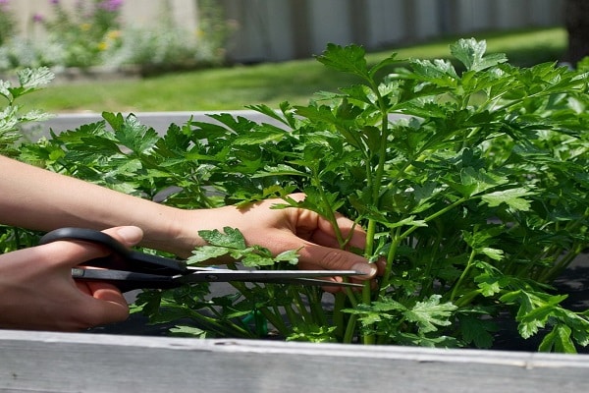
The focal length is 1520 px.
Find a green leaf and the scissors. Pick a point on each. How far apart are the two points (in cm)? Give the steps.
Green leaf: pixel (475, 54), depth ≈ 107.3 cm
Scissors: pixel (169, 269), depth ≈ 104.3 cm
Offset in the image plane ≈ 26.2 cm
Depth offset = 107.3 - 104.3 = 3.0 cm
Straight-line distance = √(offset in the image plane² + depth offset²) = √(26.2² + 3.0²) = 26.4 cm
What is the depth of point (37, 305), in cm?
99.5
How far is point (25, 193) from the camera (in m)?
1.083
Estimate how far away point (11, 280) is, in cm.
98.5
